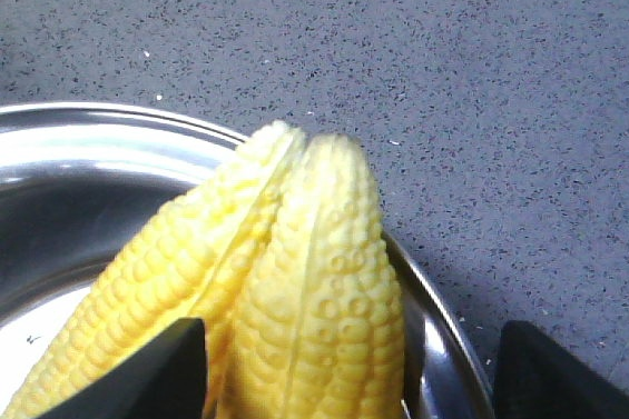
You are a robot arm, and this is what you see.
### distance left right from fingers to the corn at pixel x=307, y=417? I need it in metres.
left 0.010

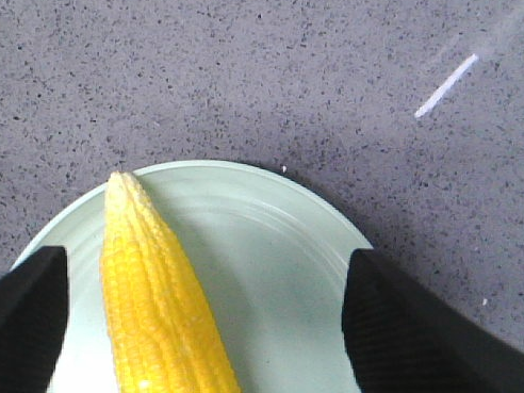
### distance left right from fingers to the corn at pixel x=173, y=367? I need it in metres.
left 0.015

